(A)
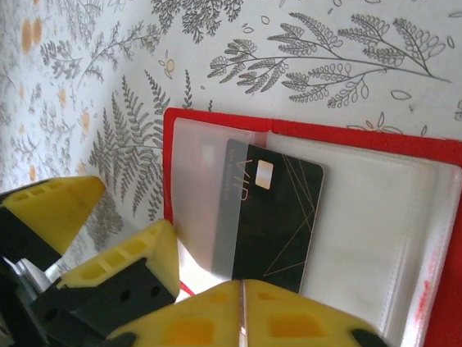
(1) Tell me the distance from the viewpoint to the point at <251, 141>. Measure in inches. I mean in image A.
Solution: 5.8
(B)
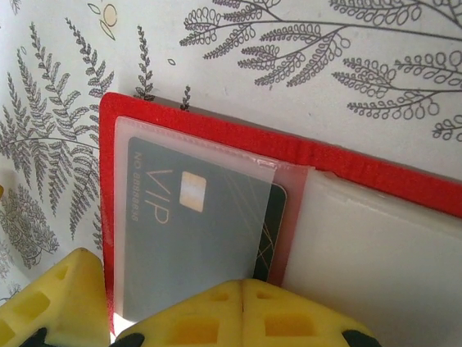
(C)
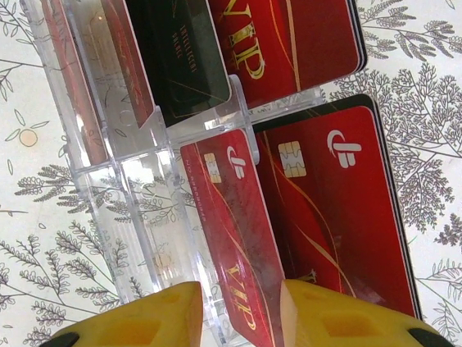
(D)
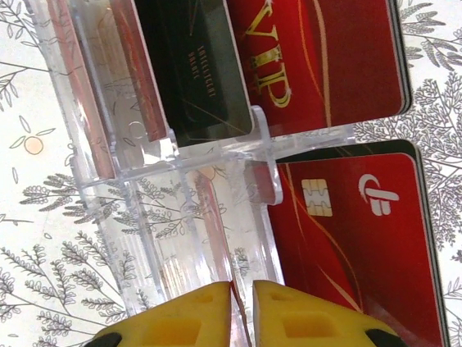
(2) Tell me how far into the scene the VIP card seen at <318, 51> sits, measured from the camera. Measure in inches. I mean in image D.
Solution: 3.0
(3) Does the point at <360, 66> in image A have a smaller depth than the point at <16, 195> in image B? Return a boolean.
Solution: True
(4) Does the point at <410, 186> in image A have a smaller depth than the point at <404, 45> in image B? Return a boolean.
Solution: False
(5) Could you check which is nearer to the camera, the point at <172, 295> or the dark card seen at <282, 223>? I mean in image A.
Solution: dark card seen at <282, 223>
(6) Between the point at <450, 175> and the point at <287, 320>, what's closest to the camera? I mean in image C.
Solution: point at <287, 320>
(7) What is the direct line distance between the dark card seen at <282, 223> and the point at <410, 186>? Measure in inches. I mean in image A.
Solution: 2.1
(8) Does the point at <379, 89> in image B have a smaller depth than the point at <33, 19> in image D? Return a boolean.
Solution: True
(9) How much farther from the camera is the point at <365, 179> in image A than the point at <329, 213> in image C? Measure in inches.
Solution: 0.9
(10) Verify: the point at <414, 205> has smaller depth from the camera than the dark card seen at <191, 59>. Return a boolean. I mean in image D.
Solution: True
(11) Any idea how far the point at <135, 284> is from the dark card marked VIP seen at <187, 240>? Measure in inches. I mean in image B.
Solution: 1.5
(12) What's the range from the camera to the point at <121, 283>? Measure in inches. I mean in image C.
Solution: 7.3
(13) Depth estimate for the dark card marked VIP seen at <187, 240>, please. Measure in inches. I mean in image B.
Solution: 4.0
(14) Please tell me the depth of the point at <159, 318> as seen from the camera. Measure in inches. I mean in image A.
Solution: 2.7
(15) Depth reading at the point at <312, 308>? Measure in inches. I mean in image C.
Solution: 2.8
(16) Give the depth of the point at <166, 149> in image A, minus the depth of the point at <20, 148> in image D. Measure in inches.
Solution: 1.1
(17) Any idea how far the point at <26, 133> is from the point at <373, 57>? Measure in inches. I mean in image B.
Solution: 6.8
